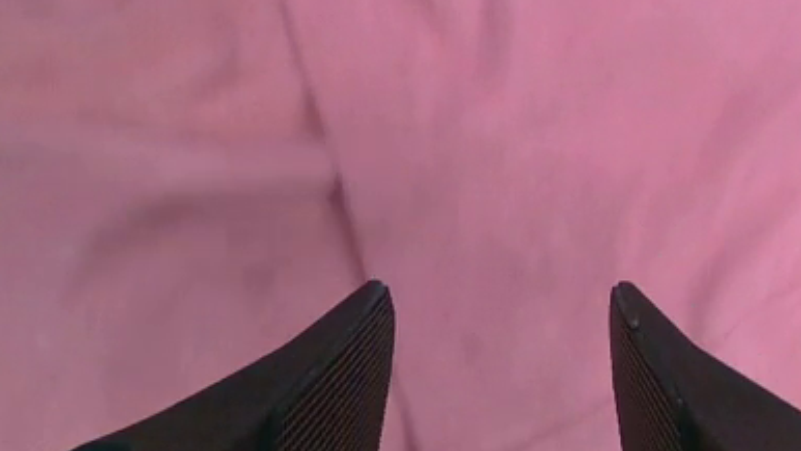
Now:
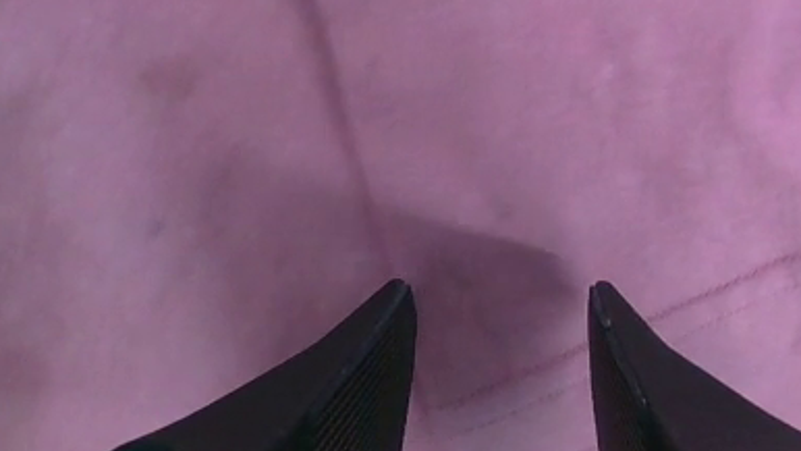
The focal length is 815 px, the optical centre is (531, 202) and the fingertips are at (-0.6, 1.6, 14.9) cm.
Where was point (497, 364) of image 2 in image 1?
out of view
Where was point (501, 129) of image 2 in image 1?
[466, 296]
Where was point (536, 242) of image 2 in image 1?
[495, 370]
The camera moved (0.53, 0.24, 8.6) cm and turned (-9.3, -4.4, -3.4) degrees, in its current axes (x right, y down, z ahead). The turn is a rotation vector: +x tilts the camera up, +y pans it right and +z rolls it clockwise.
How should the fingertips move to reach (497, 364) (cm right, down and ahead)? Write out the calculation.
Same point in image 1: out of view, so can't triangulate
Depth ≈ 16.5 cm
Right of the camera = (x - centre x) * depth / focal length = (497 - 531) * 16.5 / 815 = -0.7 cm
Down from the camera = (y - centre y) * depth / focal length = (364 - 202) * 16.5 / 815 = 3.3 cm
From the fingertips = (right, down, depth) - fingertips = (-0.7, 3.3, 16.5) - (-0.6, 1.6, 14.9) = (-0.1, 1.7, 1.6) cm
Between the fingers? no
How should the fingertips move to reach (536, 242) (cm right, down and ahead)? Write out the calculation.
Same point in image 1: (495, 370)
Lens distortion: small
With the camera's turn undone = (495, 370) rotated by (9.3, 4.4, 3.4) degrees = (552, 235)
Disparity in x = 552 - 536 = 16 px
Pixels from centre = 552 - 531 = 21 px
Depth = (focal length * move right - pixels from centre * move ahead) / disparity = (815 * 0.53 - 21 * 8.6) / 16 = (431.95 - 180.6) / 16 = 251.35 / 16 = 15.7 cm
Right of the camera = (x - centre x) * depth / focal length = (536 - 531) * 15.7 / 815 = 0.1 cm
Down from the camera = (y - centre y) * depth / focal length = (242 - 202) * 15.7 / 815 = 0.8 cm
From the fingertips = (right, down, depth) - fingertips = (0.1, 0.8, 15.7) - (-0.6, 1.6, 14.9) = (0.7, -0.8, 0.8) cm
Between the fingers? maybe
